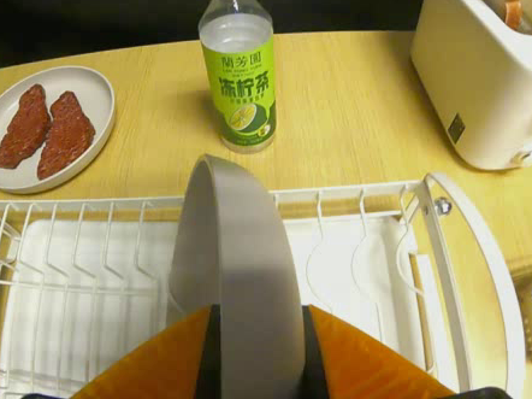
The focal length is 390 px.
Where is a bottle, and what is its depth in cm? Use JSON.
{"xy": [240, 56], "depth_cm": 29.3}
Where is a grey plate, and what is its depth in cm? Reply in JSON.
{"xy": [240, 270], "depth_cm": 11.7}
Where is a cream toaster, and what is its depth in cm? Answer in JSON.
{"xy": [501, 80], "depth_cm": 28.7}
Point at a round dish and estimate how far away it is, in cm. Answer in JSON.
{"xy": [46, 129], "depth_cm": 41.0}
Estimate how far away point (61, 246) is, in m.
0.33
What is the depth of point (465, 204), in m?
0.23
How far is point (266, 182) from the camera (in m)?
0.38
